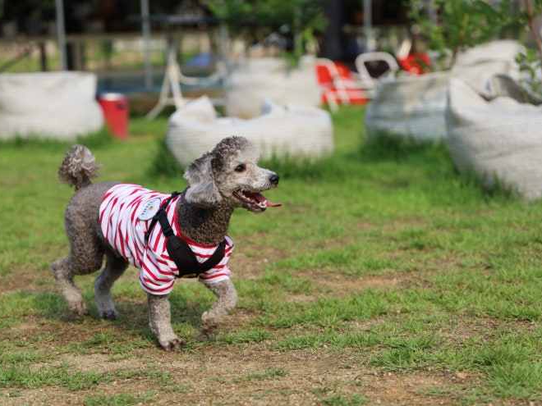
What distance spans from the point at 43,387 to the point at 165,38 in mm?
13681

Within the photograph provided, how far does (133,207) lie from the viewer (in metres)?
4.53

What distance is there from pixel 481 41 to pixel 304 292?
16.0 feet

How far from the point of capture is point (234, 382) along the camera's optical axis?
13.0 ft

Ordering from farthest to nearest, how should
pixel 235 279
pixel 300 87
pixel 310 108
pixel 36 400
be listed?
pixel 300 87
pixel 310 108
pixel 235 279
pixel 36 400

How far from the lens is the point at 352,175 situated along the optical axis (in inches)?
358

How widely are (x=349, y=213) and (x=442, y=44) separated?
341cm

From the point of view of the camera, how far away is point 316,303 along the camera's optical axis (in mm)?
5098

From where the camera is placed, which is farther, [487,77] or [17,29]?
[17,29]

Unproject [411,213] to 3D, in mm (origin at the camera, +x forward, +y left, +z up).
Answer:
(7359, -1282, -98)

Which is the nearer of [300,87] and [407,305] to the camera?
[407,305]

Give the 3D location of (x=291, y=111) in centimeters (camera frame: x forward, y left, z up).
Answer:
(934, -23, 106)

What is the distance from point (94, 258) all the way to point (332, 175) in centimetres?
445

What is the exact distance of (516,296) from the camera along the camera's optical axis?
4962 millimetres

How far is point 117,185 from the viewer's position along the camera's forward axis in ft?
16.1

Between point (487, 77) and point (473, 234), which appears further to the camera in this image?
point (487, 77)

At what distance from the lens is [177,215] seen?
4.33 m

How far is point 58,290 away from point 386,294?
231cm

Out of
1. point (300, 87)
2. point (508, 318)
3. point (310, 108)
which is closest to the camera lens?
point (508, 318)

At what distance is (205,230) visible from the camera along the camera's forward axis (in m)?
4.25

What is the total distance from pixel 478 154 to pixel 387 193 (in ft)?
3.63

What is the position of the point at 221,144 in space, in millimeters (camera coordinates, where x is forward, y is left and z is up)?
(4234, 261, 306)

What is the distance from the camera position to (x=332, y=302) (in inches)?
200
